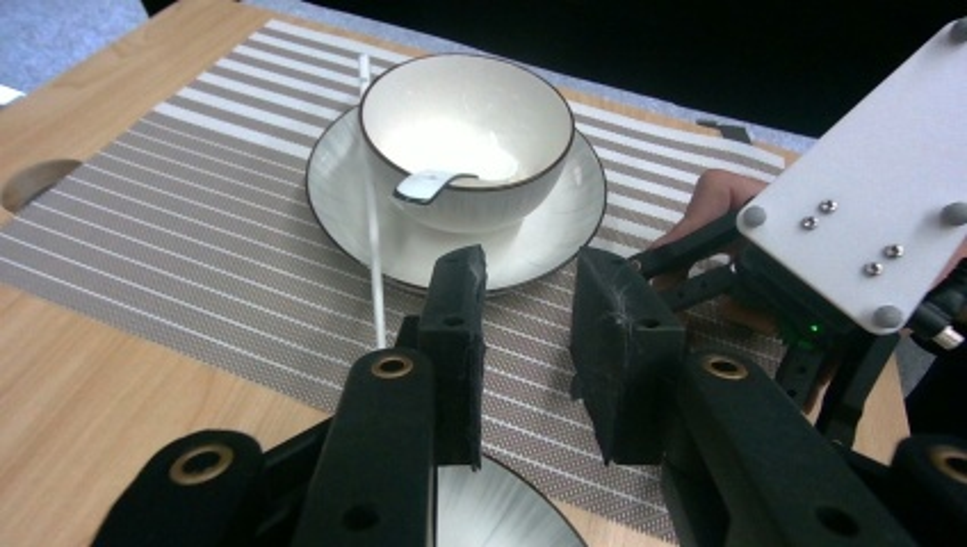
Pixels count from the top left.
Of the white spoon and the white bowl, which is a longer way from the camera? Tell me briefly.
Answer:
The white bowl is further.
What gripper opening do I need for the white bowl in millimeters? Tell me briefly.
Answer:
About 109 millimetres, judging by the image.
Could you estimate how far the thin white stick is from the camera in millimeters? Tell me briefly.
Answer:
Its depth is about 256 millimetres.
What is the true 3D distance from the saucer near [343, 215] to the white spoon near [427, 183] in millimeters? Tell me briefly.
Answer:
Roughly 96 millimetres.
